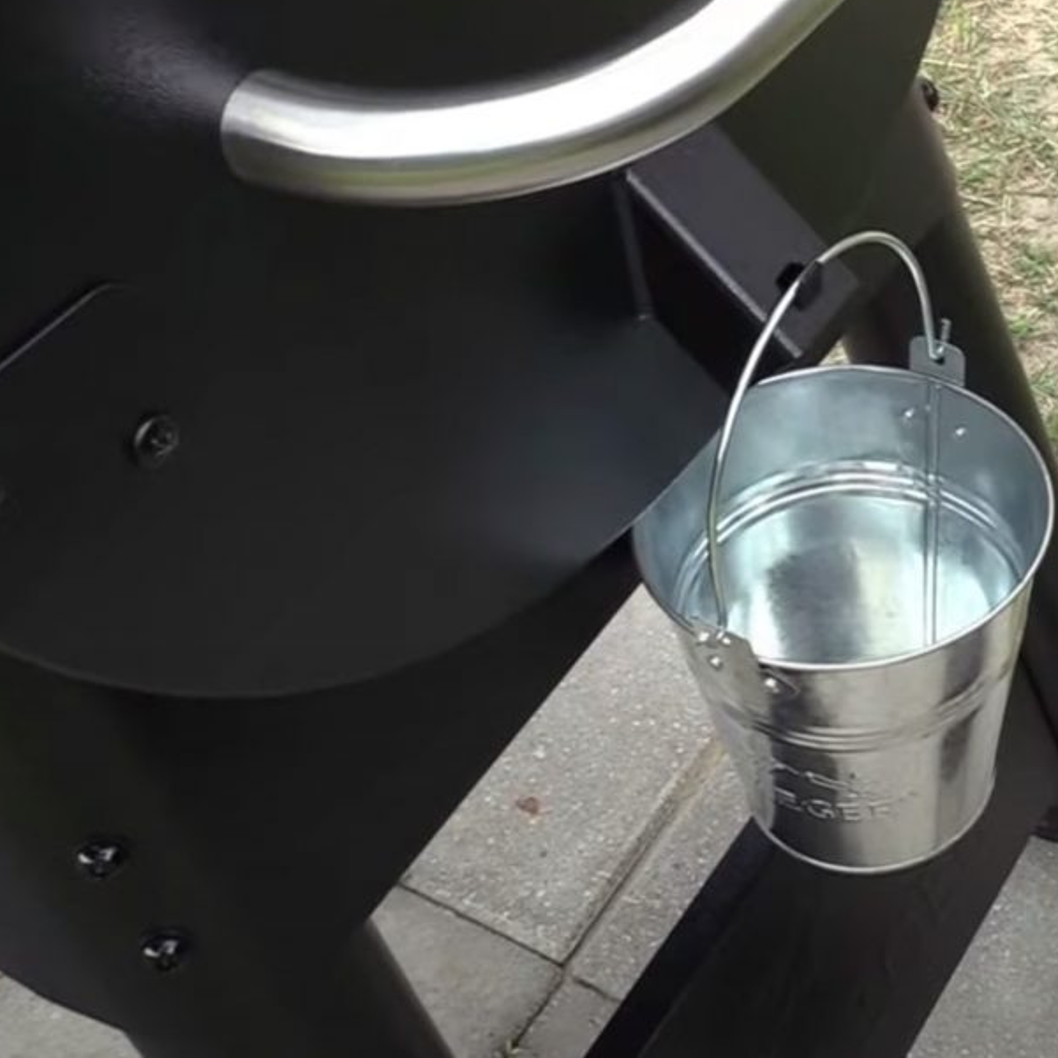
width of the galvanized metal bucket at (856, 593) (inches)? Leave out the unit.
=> 5.6
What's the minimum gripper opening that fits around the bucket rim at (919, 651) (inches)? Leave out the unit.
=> 5.7
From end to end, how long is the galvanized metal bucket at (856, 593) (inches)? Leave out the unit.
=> 9.3
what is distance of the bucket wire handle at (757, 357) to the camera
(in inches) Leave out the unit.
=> 35.7
